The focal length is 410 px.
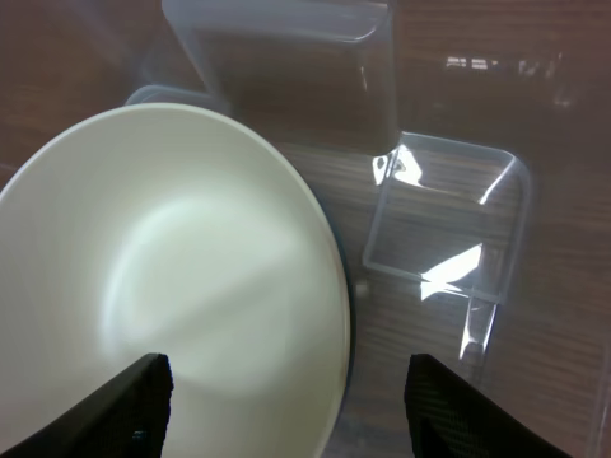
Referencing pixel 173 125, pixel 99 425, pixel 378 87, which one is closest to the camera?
pixel 99 425

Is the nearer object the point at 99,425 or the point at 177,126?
the point at 99,425

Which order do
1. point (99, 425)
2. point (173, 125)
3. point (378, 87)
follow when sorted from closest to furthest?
point (99, 425)
point (173, 125)
point (378, 87)

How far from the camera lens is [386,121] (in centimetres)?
22.4

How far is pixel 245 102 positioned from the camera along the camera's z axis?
22.5 cm

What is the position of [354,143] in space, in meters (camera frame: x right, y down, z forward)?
(0.027, -0.048, 0.232)

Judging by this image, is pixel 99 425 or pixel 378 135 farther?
pixel 378 135

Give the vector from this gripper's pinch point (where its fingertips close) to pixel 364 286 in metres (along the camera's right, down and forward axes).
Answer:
(0.037, -0.004, 0.125)

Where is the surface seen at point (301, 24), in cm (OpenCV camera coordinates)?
(-0.2, -7.6, 15.4)

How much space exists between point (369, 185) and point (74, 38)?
0.241 metres

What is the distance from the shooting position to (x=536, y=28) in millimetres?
229

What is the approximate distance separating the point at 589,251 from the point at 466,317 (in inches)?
2.62

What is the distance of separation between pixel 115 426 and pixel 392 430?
0.171 m

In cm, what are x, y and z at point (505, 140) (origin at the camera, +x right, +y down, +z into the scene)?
(10.5, -4.6, 22.2)

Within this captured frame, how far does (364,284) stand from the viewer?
22.0cm

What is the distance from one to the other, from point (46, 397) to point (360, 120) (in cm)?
19.7

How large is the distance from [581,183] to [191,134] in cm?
18.9

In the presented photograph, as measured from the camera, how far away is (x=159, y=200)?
19.2 cm

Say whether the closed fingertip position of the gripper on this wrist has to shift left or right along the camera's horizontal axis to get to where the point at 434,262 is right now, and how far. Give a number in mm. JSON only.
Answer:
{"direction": "right", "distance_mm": 71}

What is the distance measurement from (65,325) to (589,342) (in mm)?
242

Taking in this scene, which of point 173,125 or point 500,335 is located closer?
point 173,125

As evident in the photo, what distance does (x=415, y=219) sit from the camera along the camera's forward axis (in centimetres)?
22.0

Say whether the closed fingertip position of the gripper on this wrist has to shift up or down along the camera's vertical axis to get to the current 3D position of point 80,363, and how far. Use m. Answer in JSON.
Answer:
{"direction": "down", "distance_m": 0.026}

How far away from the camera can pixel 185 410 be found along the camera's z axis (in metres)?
0.177

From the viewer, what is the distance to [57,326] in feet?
0.583

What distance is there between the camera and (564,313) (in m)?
0.203

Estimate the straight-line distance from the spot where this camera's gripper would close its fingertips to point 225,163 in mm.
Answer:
103
